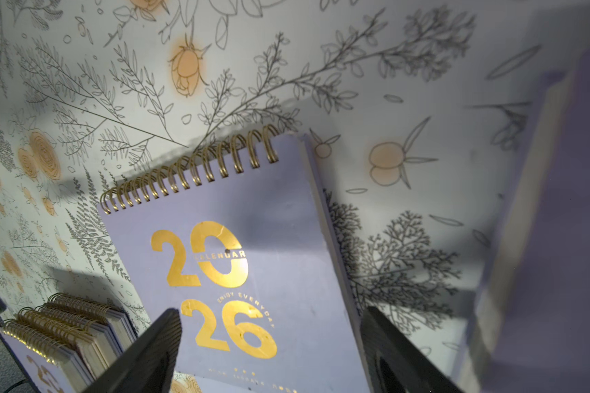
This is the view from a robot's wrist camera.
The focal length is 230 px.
the gold spiral binding located at (234,143) left or right of hand	Left
the gold spiral binding located at (234,143) forward separation from the gripper tips along the gripper's axis	35 mm
the gold spiral binding located at (234,143) above/below tool axis (wrist cam)	Up by 60 mm
